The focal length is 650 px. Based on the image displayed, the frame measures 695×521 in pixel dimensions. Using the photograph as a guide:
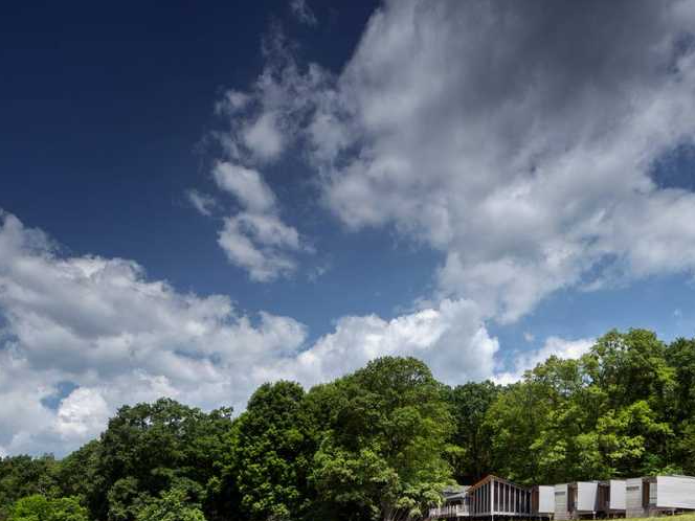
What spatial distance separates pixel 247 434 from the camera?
56906 mm

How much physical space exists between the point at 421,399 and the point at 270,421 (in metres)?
13.4

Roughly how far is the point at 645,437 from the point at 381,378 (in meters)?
25.1

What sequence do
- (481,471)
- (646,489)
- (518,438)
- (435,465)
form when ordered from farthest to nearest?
1. (481,471)
2. (518,438)
3. (435,465)
4. (646,489)

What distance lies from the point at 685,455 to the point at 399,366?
26.0 m

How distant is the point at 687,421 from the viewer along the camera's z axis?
56.1 metres

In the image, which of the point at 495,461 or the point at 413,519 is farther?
the point at 495,461

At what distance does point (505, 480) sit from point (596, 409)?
10540 millimetres

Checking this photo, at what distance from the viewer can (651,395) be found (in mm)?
57835

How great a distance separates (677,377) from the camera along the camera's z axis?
196ft

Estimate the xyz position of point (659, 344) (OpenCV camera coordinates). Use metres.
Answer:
(29.08, 7.90, 58.73)

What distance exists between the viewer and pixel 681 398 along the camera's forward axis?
5875cm

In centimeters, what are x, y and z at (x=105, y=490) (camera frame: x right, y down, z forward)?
(-2090, 1998, 5751)

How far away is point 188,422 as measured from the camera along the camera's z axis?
61.4 m

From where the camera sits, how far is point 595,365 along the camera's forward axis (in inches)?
2393

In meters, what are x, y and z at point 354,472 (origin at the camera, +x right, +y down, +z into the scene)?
(0.56, 16.00, 48.78)

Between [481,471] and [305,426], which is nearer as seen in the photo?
[305,426]

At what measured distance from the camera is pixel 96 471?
192 feet

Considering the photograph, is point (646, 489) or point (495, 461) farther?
point (495, 461)

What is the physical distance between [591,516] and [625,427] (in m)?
8.41

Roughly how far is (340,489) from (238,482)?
10.5 m

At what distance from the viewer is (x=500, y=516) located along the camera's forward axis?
57435 mm

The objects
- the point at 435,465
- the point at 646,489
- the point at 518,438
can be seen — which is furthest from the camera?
the point at 518,438
